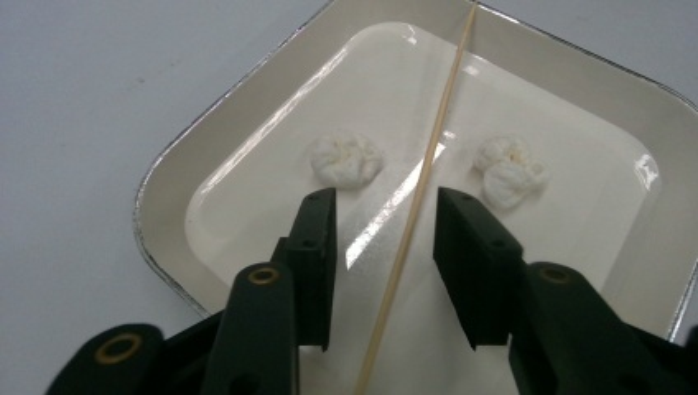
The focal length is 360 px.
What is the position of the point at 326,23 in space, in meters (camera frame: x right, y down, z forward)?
(-0.009, -0.071, 0.146)

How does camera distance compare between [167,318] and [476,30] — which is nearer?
[167,318]

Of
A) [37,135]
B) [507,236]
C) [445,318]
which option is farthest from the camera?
[37,135]

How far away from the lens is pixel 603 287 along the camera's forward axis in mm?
113

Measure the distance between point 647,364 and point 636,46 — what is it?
166 mm

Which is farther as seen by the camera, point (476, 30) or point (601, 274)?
point (476, 30)

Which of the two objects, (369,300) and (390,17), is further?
(390,17)

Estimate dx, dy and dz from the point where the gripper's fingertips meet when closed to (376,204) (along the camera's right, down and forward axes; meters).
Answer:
(0.000, -0.005, 0.013)

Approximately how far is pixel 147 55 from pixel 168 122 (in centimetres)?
4.2

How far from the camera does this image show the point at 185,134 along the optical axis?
120 mm

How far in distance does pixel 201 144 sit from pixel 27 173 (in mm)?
76

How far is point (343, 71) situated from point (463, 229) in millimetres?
98

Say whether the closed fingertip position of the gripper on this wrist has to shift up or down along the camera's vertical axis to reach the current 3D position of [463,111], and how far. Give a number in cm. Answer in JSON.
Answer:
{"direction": "up", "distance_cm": 4.2}

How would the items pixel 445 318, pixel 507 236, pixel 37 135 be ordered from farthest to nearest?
pixel 37 135, pixel 445 318, pixel 507 236

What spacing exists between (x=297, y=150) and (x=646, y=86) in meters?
0.13

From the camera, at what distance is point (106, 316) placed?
0.12m

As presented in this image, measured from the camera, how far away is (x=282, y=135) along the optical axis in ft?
0.46

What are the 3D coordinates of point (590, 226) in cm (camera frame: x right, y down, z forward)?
(8.3, 1.0, 12.2)

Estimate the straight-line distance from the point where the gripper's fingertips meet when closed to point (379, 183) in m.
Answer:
0.02

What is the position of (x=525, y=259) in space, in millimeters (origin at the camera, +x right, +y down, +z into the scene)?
(58, 20, 117)

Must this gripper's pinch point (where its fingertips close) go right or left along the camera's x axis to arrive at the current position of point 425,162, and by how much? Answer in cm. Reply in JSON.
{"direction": "right", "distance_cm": 1.9}

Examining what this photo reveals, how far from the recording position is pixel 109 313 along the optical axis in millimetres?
116

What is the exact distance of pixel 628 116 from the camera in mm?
133

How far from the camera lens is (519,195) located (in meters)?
0.12

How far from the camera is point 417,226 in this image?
4.85 inches

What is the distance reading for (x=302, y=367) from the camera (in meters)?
0.11

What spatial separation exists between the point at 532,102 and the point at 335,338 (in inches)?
4.63
